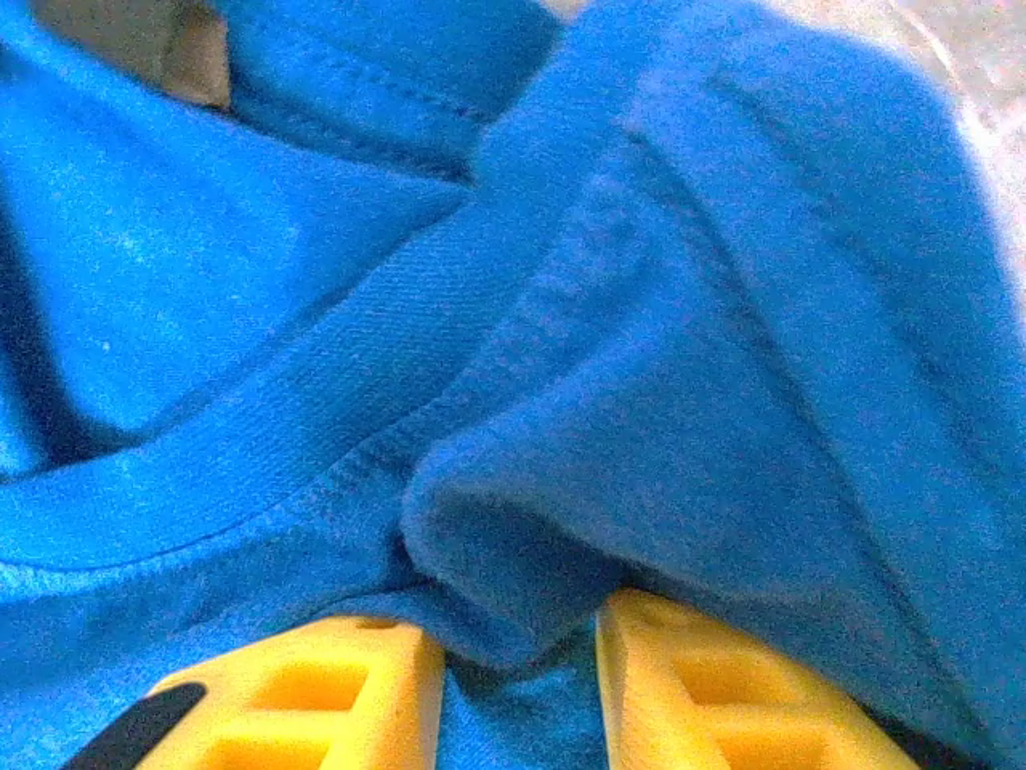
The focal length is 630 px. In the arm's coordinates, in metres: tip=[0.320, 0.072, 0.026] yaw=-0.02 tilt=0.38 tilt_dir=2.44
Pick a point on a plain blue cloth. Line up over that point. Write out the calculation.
Plain blue cloth: pixel (725, 380)
Going straight down, the gripper lands at: (522, 615)
Gap right in the image: about 0.025 m
Gap up in the image: about 0.041 m
Image right, in the arm's axes = (cos(yaw), sin(yaw)) = (cos(-0.02), sin(-0.02)) = (1.000, -0.020)
Image up, in the arm's axes = (-sin(yaw), cos(yaw)) = (0.020, 1.000)
Move = gap right * image right + gap up * image up = 0.025 * (1.000, -0.020) + 0.041 * (0.020, 1.000) = (0.026, 0.041) m
New position = tip + move = (0.320, 0.072) + (0.026, 0.041) = (0.346, 0.113) m
Length of the move = sqrt(0.026^2 + 0.041^2) = 0.049 m
Already lined up (within 0.02 m)? 0.049 >= 0.02, so no
